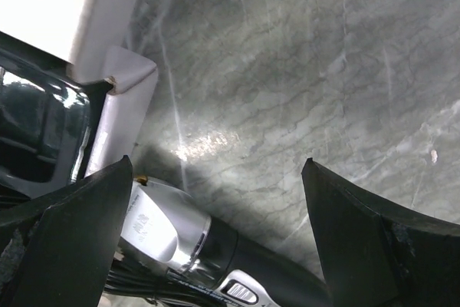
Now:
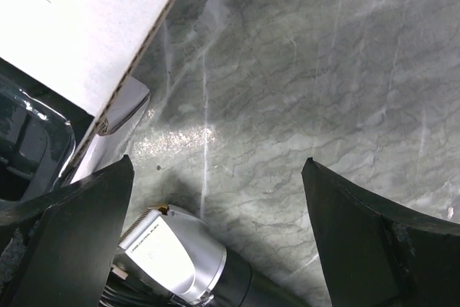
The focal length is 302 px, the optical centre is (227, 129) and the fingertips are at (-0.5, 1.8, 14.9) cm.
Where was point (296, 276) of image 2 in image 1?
[289, 242]
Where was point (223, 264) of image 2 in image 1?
[207, 230]
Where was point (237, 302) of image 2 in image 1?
[224, 266]
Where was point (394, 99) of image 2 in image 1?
[352, 42]
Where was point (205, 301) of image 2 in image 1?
[192, 266]
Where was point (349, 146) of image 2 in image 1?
[316, 98]
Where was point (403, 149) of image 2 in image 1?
[371, 94]
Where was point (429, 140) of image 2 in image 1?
[396, 81]
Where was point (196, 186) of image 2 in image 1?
[175, 158]
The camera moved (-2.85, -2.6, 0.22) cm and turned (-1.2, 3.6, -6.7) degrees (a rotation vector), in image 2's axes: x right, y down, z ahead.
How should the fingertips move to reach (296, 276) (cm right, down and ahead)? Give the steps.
Same point in image 1: (289, 242)
Lens distortion: small
Corrected for the turn = (289, 242) rotated by (1.2, -3.6, 6.7) degrees = (256, 239)
Parallax in x = 256 - 296 = -40 px
Pixels from centre = 256 - 227 = 29 px
Depth = (focal length × move right - pixels from centre × move ahead) / parallax = (302 × (-2.85) - 29 × 0.22) / (-40) = (-860.7 - 6.38) / (-40) = -867.08 / (-40) = 21.7 cm
Right of the camera = (x - centre x) × depth / focal length = (296 - 227) × 21.7 / 302 = 5.0 cm
Down from the camera = (y - centre y) × depth / focal length = (276 - 129) × 21.7 / 302 = 10.6 cm
From the fingertips = (right, down, depth) - fingertips = (5.0, 10.6, 21.7) - (-0.5, 1.8, 14.9) = (5.5, 8.8, 6.8) cm
Between the fingers? no
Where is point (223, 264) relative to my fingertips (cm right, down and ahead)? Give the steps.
Same point in image 1: (207, 230)
Lens distortion: small
Corrected for the turn = (207, 230) rotated by (1.2, -3.6, 6.7) degrees = (177, 220)
Parallax in x = 177 - 223 = -46 px
Pixels from centre = 177 - 227 = -50 px
Depth = (focal length × move right - pixels from centre × move ahead) / parallax = (302 × (-2.85) - (-50) × 0.22) / (-46) = (-860.7 - (-11)) / (-46) = -849.7 / (-46) = 18.5 cm
Right of the camera = (x - centre x) × depth / focal length = (223 - 227) × 18.5 / 302 = -0.2 cm
Down from the camera = (y - centre y) × depth / focal length = (264 - 129) × 18.5 / 302 = 8.3 cm
From the fingertips = (right, down, depth) - fingertips = (-0.2, 8.3, 18.5) - (-0.5, 1.8, 14.9) = (0.3, 6.5, 3.6) cm
Between the fingers? no
